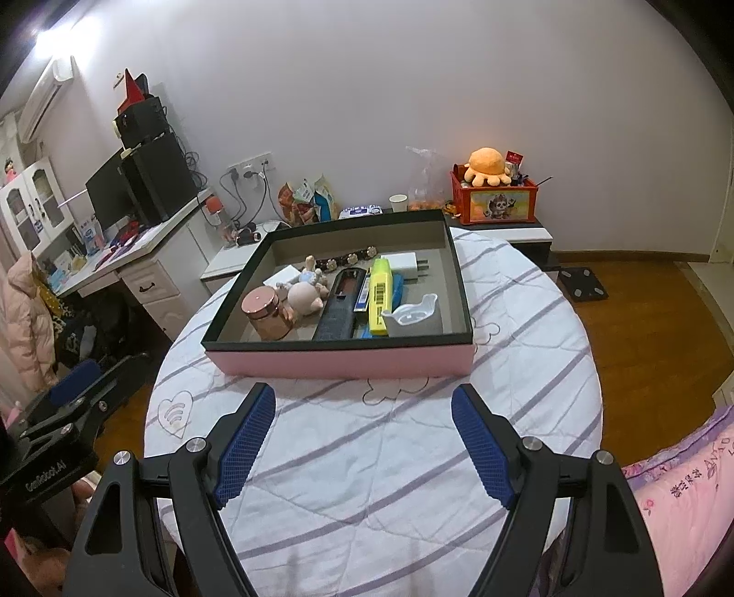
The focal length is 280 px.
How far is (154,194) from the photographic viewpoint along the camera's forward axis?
87.0cm

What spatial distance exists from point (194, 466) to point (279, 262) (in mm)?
425

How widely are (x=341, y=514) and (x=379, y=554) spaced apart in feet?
0.152

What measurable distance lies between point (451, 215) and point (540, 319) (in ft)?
3.080

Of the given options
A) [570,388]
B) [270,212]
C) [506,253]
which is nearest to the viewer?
[570,388]

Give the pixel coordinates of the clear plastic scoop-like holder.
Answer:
[413, 315]

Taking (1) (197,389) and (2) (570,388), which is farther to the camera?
(1) (197,389)

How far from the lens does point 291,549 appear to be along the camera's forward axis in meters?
0.164

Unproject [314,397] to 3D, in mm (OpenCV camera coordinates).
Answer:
(-47, 82, 272)

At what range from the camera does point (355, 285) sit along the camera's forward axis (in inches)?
13.85

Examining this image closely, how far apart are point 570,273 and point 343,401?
1.562 metres

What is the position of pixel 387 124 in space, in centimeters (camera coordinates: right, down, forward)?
(10.6, -78.1, 96.7)

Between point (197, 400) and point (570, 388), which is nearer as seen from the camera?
point (570, 388)

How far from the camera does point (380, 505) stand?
0.185 metres

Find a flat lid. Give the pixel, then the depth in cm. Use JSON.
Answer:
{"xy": [266, 312], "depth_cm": 30.7}

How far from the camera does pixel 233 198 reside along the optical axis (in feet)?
4.009

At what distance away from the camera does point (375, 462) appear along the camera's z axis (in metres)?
0.213

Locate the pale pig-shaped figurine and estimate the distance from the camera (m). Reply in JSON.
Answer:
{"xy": [304, 294], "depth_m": 0.332}

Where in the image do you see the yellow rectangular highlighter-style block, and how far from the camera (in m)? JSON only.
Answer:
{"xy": [380, 294], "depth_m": 0.308}

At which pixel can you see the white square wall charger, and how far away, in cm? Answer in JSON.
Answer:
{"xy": [406, 264], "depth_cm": 35.2}

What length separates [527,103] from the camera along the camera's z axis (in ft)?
2.601

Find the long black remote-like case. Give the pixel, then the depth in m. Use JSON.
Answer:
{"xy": [339, 305], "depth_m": 0.334}

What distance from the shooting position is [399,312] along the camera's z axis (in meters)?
0.277
